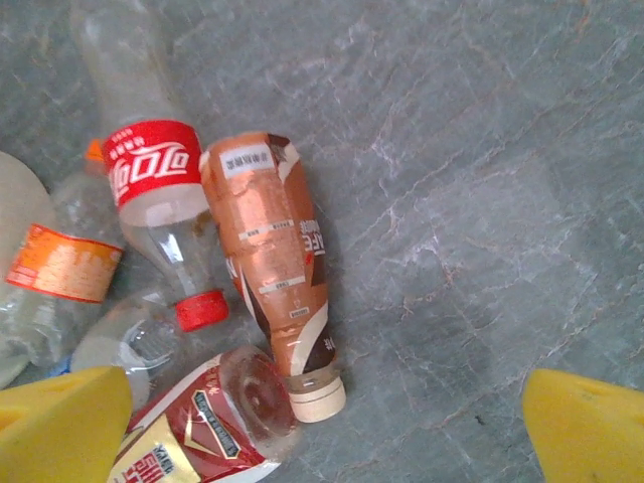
From where the picture was taken, the cream cap near (318, 400) is about 0.217 m away.
In the depth comparison of the red-labelled cola bottle near (152, 166) and the red-and-gold bottle near (200, 433), the closer one is the red-and-gold bottle.
A string stretched from point (102, 212) to the red-labelled cola bottle near (152, 166) would measure 0.070 m.
Looking through the camera, point (531, 270) is about 0.227 m away.
The distance between the lens and point (527, 74) is 0.239 m.
Along the camera's viewing axis, point (534, 230) is 0.229 m out.
The vector from the red-and-gold bottle near (200, 433) to the cream cap near (318, 400) has a length of 0.063 m.
